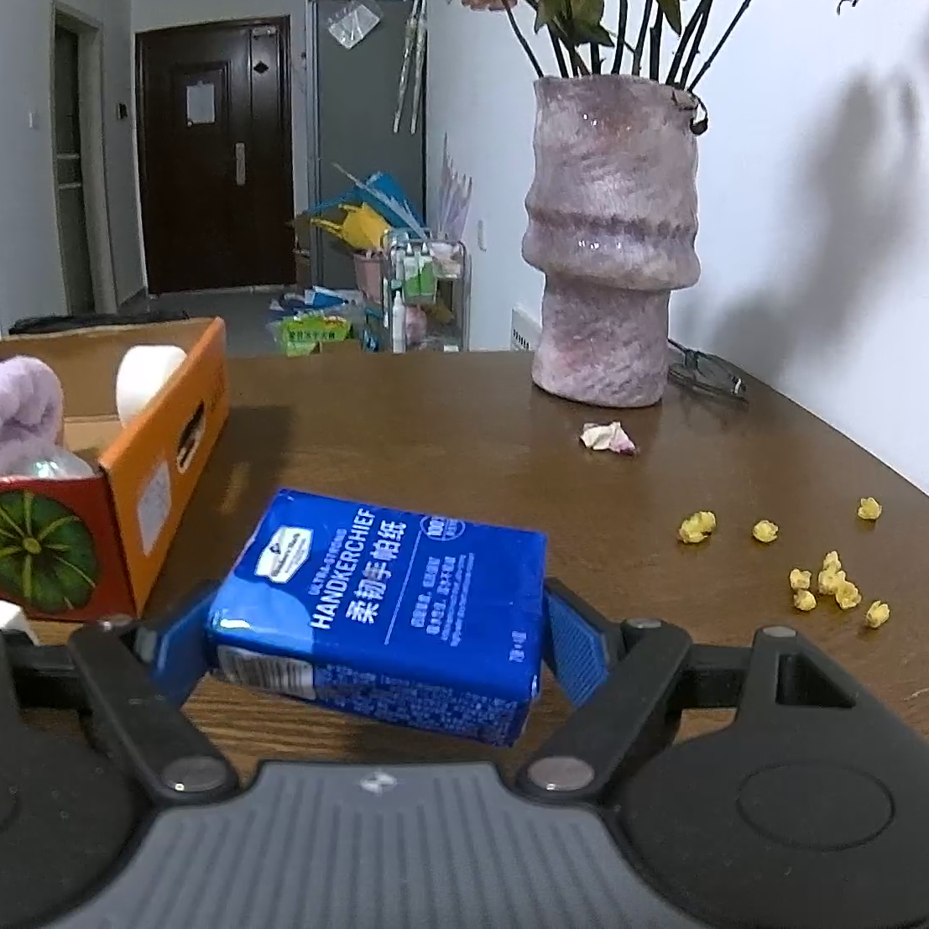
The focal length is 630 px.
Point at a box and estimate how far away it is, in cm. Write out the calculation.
Pixel: (376, 613)
Opposite edges: (225, 581), (541, 644)
Size in pixels = √((541 − 225)² + (644 − 581)²) = 322 px
Actual size ≈ 6.6 cm
Depth = focal length × actual size / size in pixels = 630 × 6.6 / 322 = 12.9 cm
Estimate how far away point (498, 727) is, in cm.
11.3
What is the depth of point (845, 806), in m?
0.041
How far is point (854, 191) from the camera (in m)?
0.363
